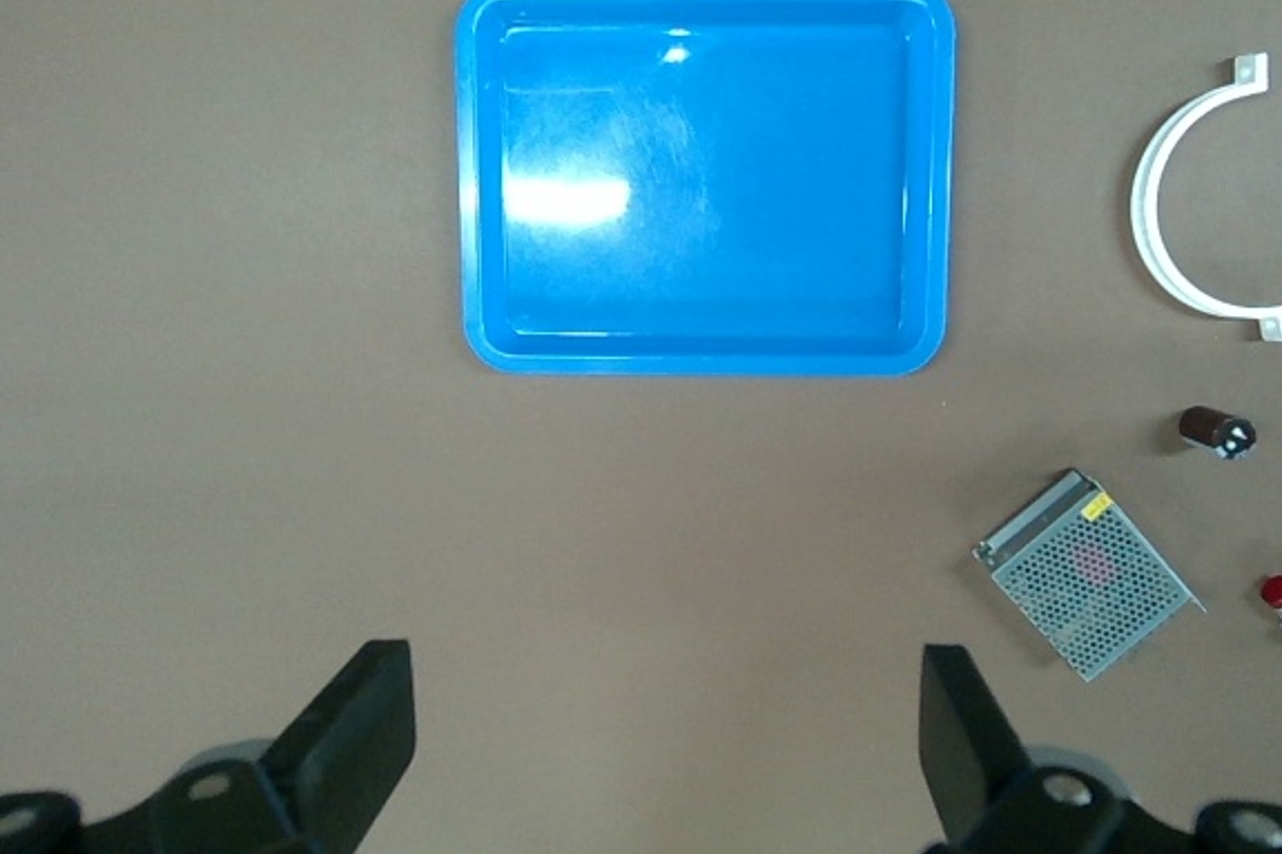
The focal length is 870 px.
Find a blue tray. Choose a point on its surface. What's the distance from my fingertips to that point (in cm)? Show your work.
Where the fingertips would meet: at (666, 693), depth ≈ 16.4 cm
Blue tray: at (705, 161), depth ≈ 61.1 cm
Forward = object depth - fingertip depth = 61.1 - 16.4 = 44.7 cm
Right of the fingertips ≈ 0.0 cm
Down from the fingertips ≈ -20.7 cm
Distance = √(forward² + right² + down²) = √(44.7² + 0.0² + (-20.7)²) = 49.3 cm
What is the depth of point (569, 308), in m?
0.63
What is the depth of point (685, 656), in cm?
66.0
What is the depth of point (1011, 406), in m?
0.63
